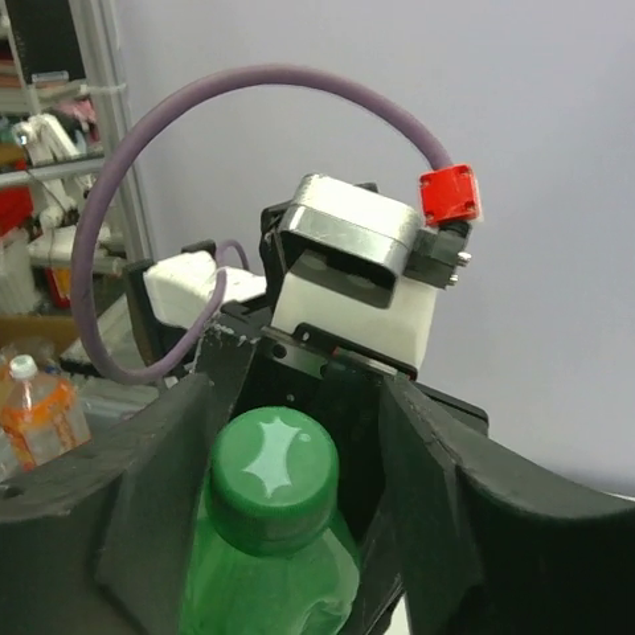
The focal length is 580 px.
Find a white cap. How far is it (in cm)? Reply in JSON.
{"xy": [23, 367], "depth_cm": 76.8}
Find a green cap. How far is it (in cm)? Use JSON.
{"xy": [273, 486], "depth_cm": 13.0}
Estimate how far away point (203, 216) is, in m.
0.75
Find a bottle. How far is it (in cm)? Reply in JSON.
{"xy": [42, 422], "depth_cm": 78.2}
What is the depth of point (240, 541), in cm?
13.6
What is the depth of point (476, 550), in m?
0.07
